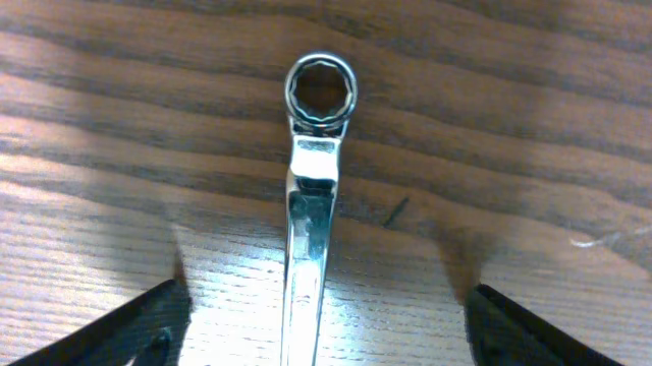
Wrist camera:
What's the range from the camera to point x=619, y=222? ~3.6 inches
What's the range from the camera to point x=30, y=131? ~3.2 inches
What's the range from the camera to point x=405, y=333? ~4.1 inches
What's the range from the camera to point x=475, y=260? ~3.8 inches
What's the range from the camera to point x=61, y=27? ~2.9 inches
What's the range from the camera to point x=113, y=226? ~3.6 inches
